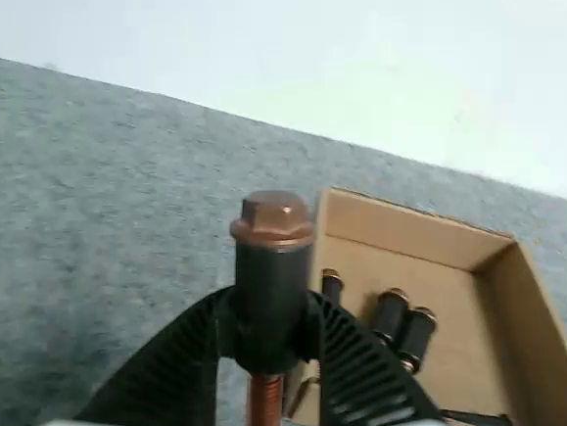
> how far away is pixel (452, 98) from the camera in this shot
450 mm
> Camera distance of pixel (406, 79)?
439 mm
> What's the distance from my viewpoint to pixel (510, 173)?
504 mm
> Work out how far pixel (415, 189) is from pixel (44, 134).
347 mm
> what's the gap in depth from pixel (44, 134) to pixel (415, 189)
87 mm
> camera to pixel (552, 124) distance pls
468 mm
